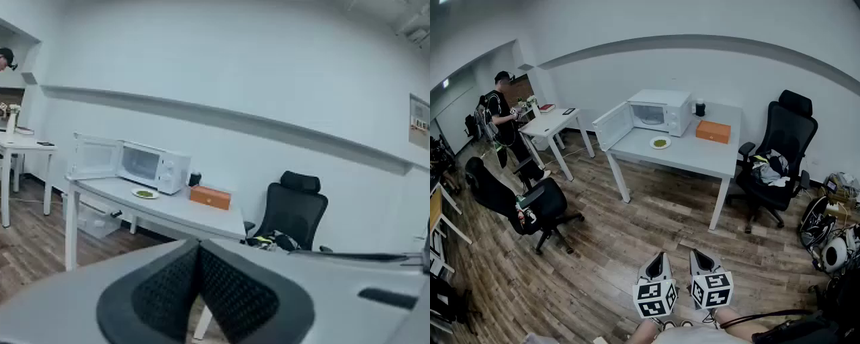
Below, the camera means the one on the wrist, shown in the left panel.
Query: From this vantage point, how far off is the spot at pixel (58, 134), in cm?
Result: It's roughly 194.1cm from the lens.
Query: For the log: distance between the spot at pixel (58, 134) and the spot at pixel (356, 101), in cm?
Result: About 365.3cm.
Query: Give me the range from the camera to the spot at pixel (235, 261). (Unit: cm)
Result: About 8.6cm from the camera.
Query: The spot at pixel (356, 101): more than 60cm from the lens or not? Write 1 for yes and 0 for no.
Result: 1
